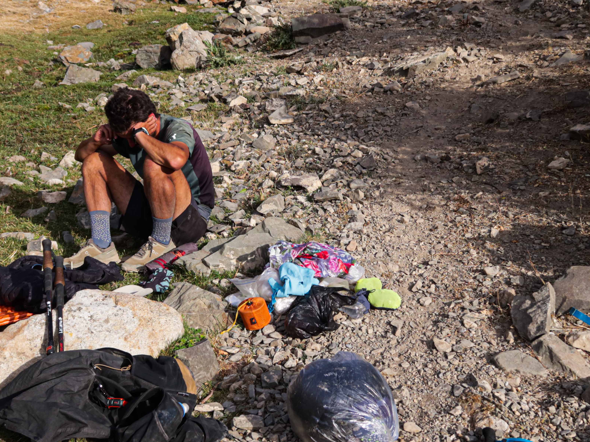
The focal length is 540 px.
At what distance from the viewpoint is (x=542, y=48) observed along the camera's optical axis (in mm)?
7573

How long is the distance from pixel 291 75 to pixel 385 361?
6216 mm

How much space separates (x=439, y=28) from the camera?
924cm

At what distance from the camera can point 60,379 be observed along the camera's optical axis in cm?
282

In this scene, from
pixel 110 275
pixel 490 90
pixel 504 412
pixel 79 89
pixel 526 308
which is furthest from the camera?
pixel 79 89

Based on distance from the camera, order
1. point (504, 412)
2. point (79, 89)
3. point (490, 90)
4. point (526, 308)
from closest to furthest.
point (504, 412)
point (526, 308)
point (490, 90)
point (79, 89)

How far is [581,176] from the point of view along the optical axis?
4777 mm

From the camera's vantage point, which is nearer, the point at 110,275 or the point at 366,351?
the point at 366,351

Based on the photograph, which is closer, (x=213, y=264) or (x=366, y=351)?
(x=366, y=351)

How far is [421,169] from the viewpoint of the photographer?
5.58 metres

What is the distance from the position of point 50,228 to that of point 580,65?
643cm

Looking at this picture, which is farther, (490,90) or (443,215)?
(490,90)

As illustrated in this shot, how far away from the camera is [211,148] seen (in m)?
6.66

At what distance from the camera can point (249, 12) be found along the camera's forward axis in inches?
465

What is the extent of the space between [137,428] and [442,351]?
185 centimetres

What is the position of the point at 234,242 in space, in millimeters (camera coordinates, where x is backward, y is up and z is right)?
(-4479, -182, -500)

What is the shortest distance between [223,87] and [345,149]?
3.23 meters

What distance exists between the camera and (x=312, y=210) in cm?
512

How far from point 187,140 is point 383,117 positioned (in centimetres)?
318

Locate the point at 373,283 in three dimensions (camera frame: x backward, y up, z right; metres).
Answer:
(-3.98, -0.47, 0.59)

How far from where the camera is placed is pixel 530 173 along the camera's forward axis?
503 cm

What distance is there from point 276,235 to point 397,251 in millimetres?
1045

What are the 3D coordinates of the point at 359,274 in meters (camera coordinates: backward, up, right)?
(-4.13, -0.41, 0.50)
